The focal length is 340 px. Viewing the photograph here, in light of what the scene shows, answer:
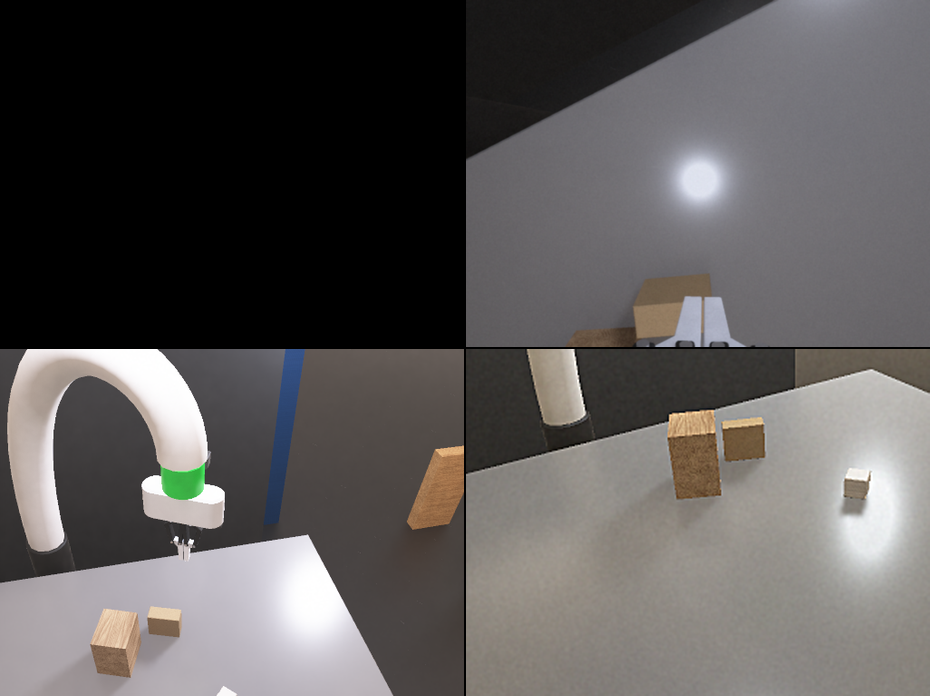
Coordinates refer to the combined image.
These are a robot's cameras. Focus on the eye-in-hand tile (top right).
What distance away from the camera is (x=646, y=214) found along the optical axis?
0.313 metres

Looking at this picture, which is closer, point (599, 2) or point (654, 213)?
point (654, 213)

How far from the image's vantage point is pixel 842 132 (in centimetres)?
30.1

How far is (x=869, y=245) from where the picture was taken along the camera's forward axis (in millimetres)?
310

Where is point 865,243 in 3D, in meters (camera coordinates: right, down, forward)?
(0.153, 0.064, 0.310)

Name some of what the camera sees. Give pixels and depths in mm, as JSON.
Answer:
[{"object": "box", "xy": [667, 303], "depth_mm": 265}]

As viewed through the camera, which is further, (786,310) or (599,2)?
(599,2)

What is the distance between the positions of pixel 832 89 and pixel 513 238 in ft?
1.056

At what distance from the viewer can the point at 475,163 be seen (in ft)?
1.027

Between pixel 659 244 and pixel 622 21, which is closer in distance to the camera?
pixel 659 244

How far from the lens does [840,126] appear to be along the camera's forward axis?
0.987 feet

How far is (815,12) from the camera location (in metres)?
0.292

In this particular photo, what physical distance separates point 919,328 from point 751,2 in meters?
0.999

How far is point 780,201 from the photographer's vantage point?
0.309 meters

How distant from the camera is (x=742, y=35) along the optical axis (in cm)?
29.6

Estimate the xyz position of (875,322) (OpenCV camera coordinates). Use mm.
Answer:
(165, 139, 317)

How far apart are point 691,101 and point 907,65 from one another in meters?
0.189

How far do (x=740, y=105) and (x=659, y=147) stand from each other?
0.082 metres
